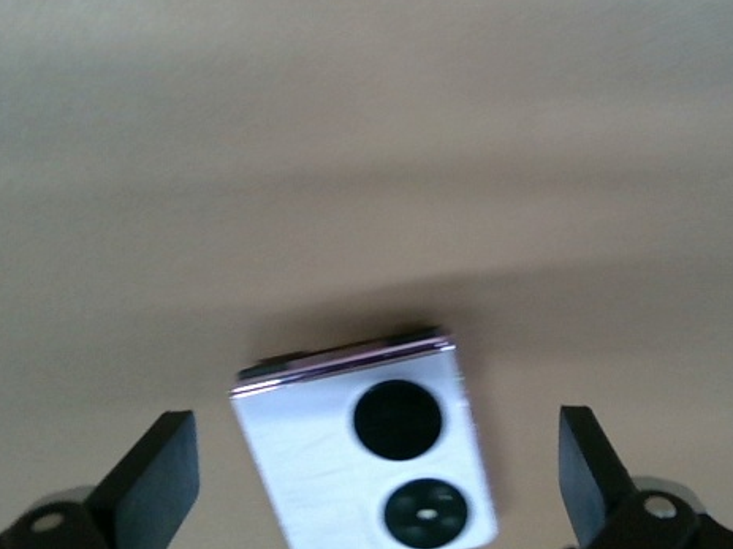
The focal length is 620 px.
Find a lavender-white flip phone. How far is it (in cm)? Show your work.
Location: (369, 445)
Opposite edges: (263, 478), (474, 429)
Span in pixels = sqrt((474 - 263)^2 + (478 - 429)^2) = 217 px
Actual span ≈ 7.4 cm
Distance from the camera = focal length * actual span / span in pixels = 620 * 7.4 / 217 = 21.1 cm
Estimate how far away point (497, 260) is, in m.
0.203
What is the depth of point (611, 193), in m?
0.197
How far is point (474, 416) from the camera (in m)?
0.222
